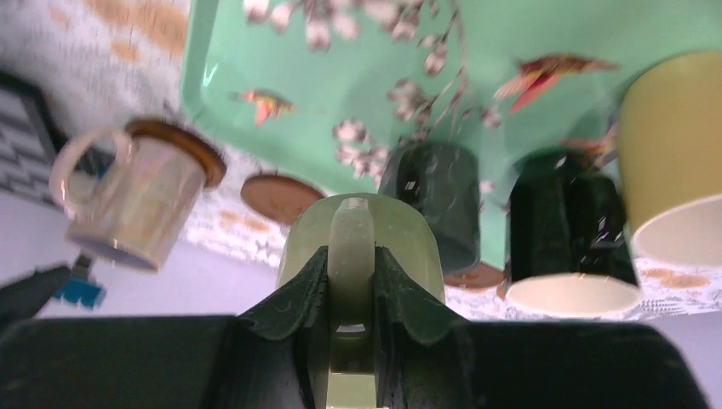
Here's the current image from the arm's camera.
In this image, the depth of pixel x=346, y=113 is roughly 29.8 centimeters.
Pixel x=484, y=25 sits 21.4 centimeters from the camera.
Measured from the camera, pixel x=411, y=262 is 15.2 centimeters away.
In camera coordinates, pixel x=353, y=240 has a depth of 11.2 centimeters.
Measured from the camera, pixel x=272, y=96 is 29.8 centimeters away.
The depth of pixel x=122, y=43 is 28.3 centimeters.
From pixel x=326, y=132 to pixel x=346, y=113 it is 3.3 centimeters.
